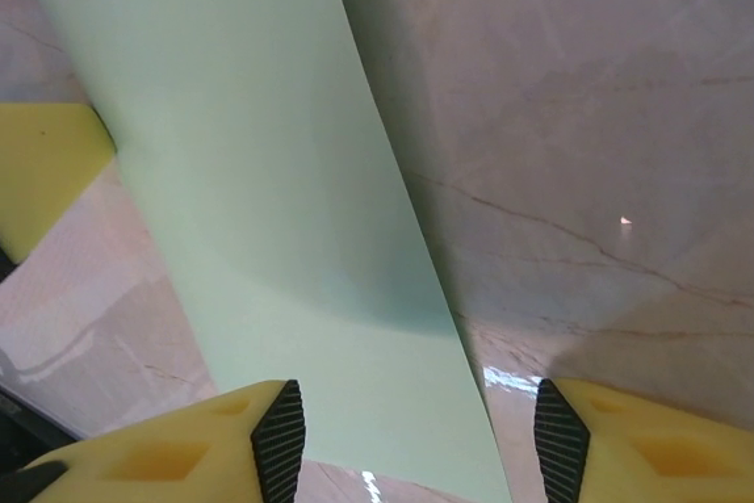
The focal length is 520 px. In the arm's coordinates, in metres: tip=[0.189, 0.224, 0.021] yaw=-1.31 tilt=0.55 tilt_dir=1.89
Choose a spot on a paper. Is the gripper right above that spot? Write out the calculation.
Paper: at (193, 5)
Where the gripper would land: (453, 359)
Error right in the image ≈ -0.056 m
Error up in the image ≈ 0.064 m
Image right, in the arm's axes = (cos(yaw), sin(yaw)) = (cos(-1.31), sin(-1.31)) = (0.258, -0.966)
Image up, in the arm's axes = (-sin(yaw), cos(yaw)) = (0.966, 0.258)
Move = error right × image right + error up × image up = -0.056 × (0.258, -0.966) + 0.064 × (0.966, 0.258) = (0.047, 0.071) m
Target = tip + move = (0.189, 0.224) + (0.047, 0.071) = (0.236, 0.295) m
Length of the move = √(0.047² + 0.071²) = 0.085 m
Lined up (within 0.02 m)? 0.085 ≥ 0.02, so no
